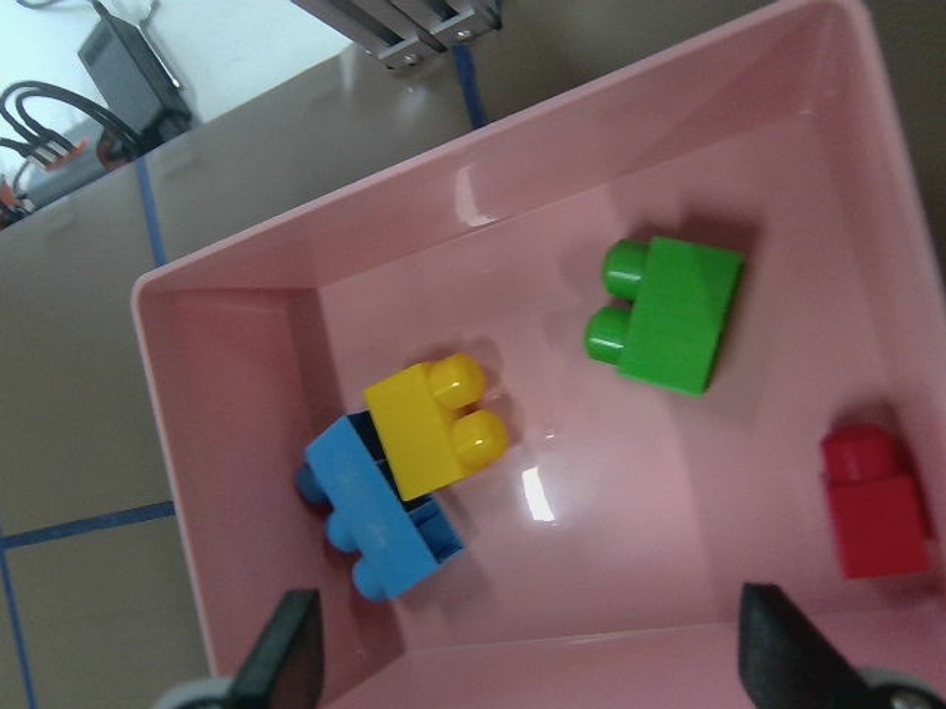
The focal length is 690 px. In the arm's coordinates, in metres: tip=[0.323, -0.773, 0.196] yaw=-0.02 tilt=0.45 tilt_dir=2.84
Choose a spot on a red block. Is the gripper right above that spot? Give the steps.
Red block: pixel (875, 502)
Going straight down, the gripper lands at: (668, 474)
Offset right in the image ≈ 0.085 m
Offset up in the image ≈ -0.003 m
Image right, in the arm's axes = (cos(yaw), sin(yaw)) = (cos(-0.02), sin(-0.02)) = (1.000, -0.020)
Image up, in the arm's axes = (-sin(yaw), cos(yaw)) = (0.020, 1.000)
Move = offset right · image right + offset up · image up = 0.085 · (1.000, -0.020) + (-0.003) · (0.020, 1.000) = (0.085, -0.005) m
Target = tip + move = (0.323, -0.773) + (0.085, -0.005) = (0.408, -0.778) m
Length of the move = √(0.085² + (-0.005)²) = 0.085 m
Lined up (within 0.02 m)? 0.085 ≥ 0.02, so no
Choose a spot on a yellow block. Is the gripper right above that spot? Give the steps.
Yellow block: pixel (438, 443)
Going straight down, the gripper lands at: (668, 474)
Offset right in the image ≈ -0.107 m
Offset up in the image ≈ 0.016 m
Image right, in the arm's axes = (cos(yaw), sin(yaw)) = (cos(-0.02), sin(-0.02)) = (1.000, -0.020)
Image up, in the arm's axes = (-sin(yaw), cos(yaw)) = (0.020, 1.000)
Move = offset right · image right + offset up · image up = -0.107 · (1.000, -0.020) + 0.016 · (0.020, 1.000) = (-0.107, 0.018) m
Target = tip + move = (0.323, -0.773) + (-0.107, 0.018) = (0.216, -0.755) m
Length of the move = √((-0.107)² + 0.018²) = 0.109 m
Lined up (within 0.02 m)? 0.109 ≥ 0.02, so no
